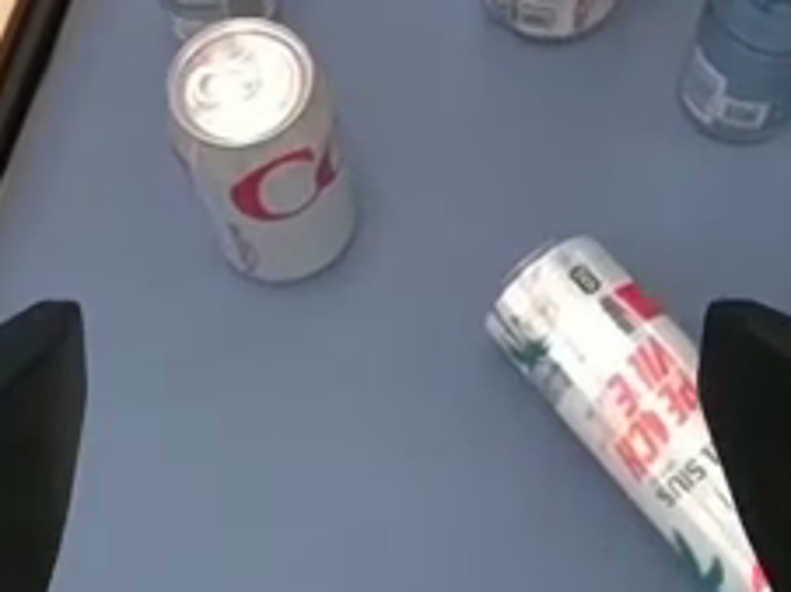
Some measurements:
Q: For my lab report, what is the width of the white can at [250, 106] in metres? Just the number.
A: 0.059
